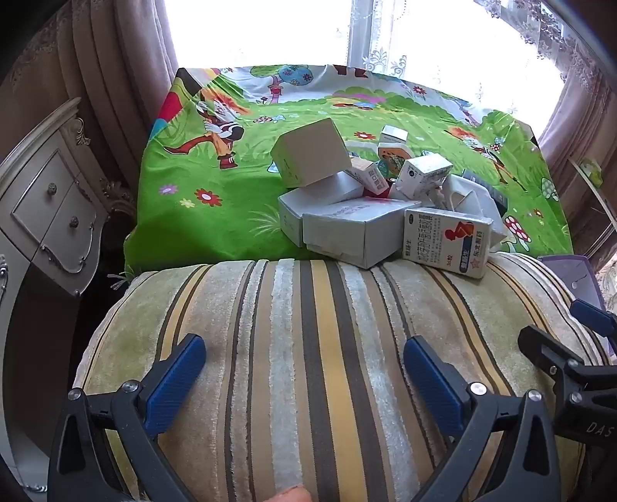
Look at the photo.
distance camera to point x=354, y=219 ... 6.2 in.
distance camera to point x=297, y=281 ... 5.8 in.
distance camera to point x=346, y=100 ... 19.2 in.
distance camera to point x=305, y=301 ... 5.2 in.
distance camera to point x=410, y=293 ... 5.3 in.
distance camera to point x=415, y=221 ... 6.5 in.
